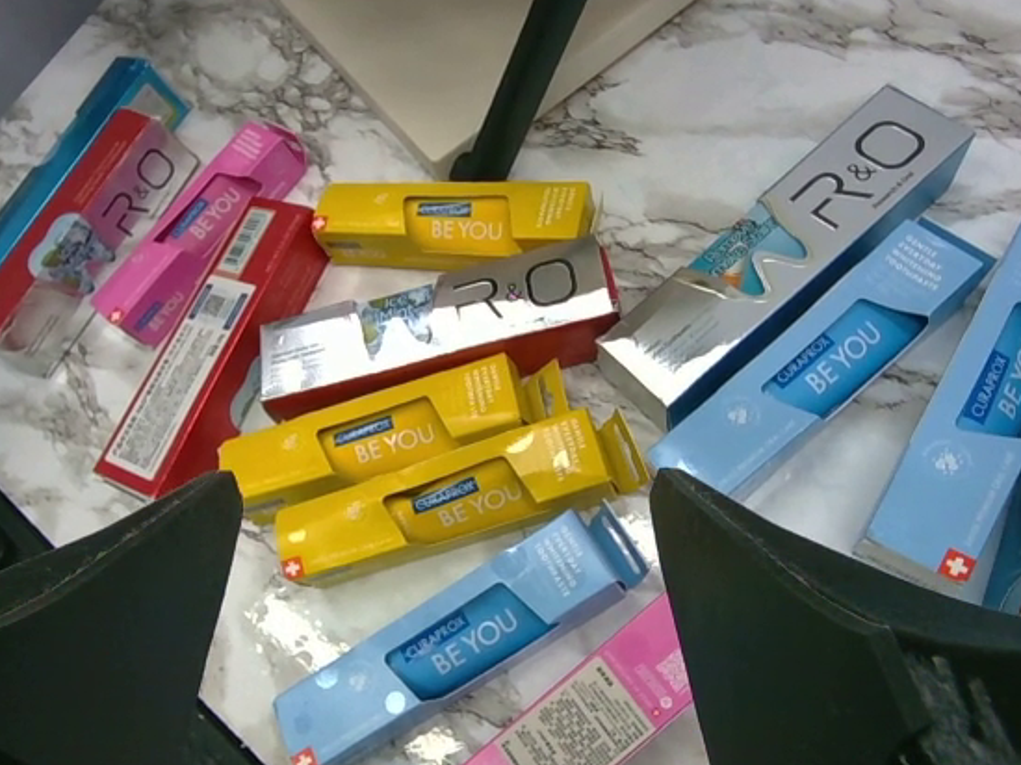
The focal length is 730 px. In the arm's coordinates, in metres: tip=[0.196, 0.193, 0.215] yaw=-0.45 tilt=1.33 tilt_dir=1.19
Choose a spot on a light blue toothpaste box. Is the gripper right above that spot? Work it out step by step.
Light blue toothpaste box: at (934, 531)
Going straight down, the gripper lands at: (589, 620)
Gap right in the image: about 0.133 m
Gap up in the image: about 0.021 m
Image right, in the arm's axes = (cos(yaw), sin(yaw)) = (cos(-0.45), sin(-0.45)) = (0.900, -0.435)
Image up, in the arm's axes = (-sin(yaw), cos(yaw)) = (0.435, 0.900)
Move = gap right * image right + gap up * image up = 0.133 * (0.900, -0.435) + 0.021 * (0.435, 0.900) = (0.129, -0.039) m
Target = tip + move = (0.196, 0.193) + (0.129, -0.039) = (0.325, 0.154) m
Length of the move = sqrt(0.129^2 + (-0.039)^2) = 0.135 m
Lined up (within 0.02 m)? 0.135 >= 0.02, so no
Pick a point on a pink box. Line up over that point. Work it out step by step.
Pink box: at (620, 699)
Going straight down, the gripper lands at: (589, 620)
Gap right in the image: about 0.012 m
Gap up in the image: about -0.032 m
Image right, in the arm's axes = (cos(yaw), sin(yaw)) = (cos(-0.45), sin(-0.45)) = (0.900, -0.435)
Image up, in the arm's axes = (-sin(yaw), cos(yaw)) = (0.435, 0.900)
Move = gap right * image right + gap up * image up = 0.012 * (0.900, -0.435) + (-0.032) * (0.435, 0.900) = (-0.003, -0.034) m
Target = tip + move = (0.196, 0.193) + (-0.003, -0.034) = (0.193, 0.159) m
Length of the move = sqrt((-0.003)^2 + (-0.034)^2) = 0.034 m
Already lined up (within 0.02 m)? 0.034 >= 0.02, so no
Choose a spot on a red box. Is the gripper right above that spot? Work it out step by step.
Red box: at (195, 396)
Going straight down, the gripper lands at: (589, 620)
Gap right in the image: about -0.199 m
Gap up in the image: about 0.124 m
Image right, in the arm's axes = (cos(yaw), sin(yaw)) = (cos(-0.45), sin(-0.45)) = (0.900, -0.435)
Image up, in the arm's axes = (-sin(yaw), cos(yaw)) = (0.435, 0.900)
Move = gap right * image right + gap up * image up = -0.199 * (0.900, -0.435) + 0.124 * (0.435, 0.900) = (-0.125, 0.198) m
Target = tip + move = (0.196, 0.193) + (-0.125, 0.198) = (0.071, 0.391) m
Length of the move = sqrt((-0.125)^2 + 0.198^2) = 0.234 m
Lined up (within 0.02 m)? 0.234 >= 0.02, so no
